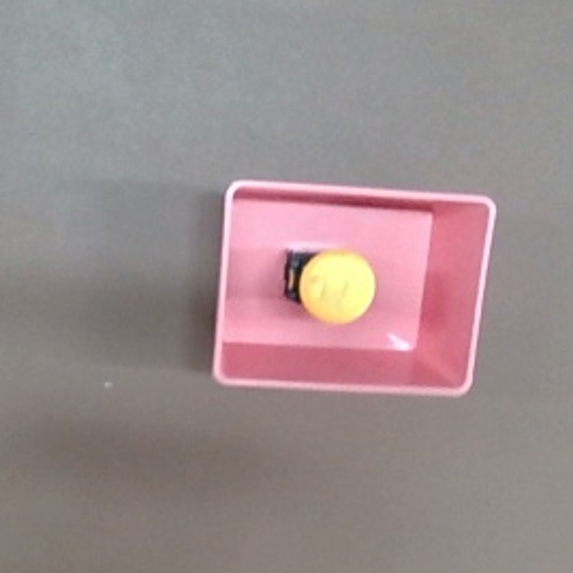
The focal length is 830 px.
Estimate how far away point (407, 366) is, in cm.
49.9
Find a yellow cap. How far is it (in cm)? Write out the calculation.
Location: (336, 279)
Opposite edges: (300, 286), (375, 286)
Size in the image = 375 - 300 = 75 px
Real size ≈ 3.8 cm
Depth = focal length · real size / size in the image = 830 · 3.8 / 75 = 42.1 cm
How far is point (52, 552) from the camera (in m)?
0.54
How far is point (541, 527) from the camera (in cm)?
55.8
